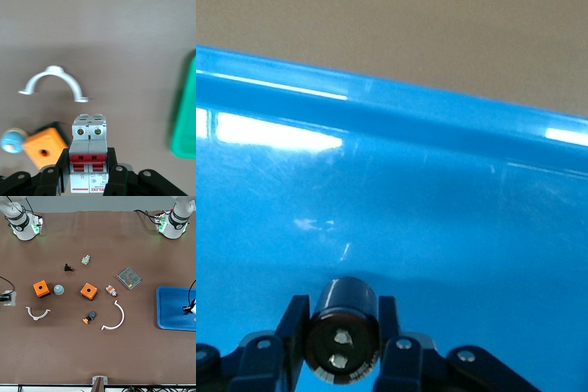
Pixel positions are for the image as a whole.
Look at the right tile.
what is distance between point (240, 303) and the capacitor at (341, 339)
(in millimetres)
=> Close to 90 millimetres.
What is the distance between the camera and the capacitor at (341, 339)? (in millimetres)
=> Maybe 137 millimetres.
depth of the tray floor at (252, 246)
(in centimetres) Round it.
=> Somewhere near 19 centimetres.
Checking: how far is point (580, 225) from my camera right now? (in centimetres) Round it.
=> Maybe 20 centimetres.
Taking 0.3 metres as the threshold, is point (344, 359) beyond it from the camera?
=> no
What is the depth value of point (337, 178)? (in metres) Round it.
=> Approximately 0.19 metres.
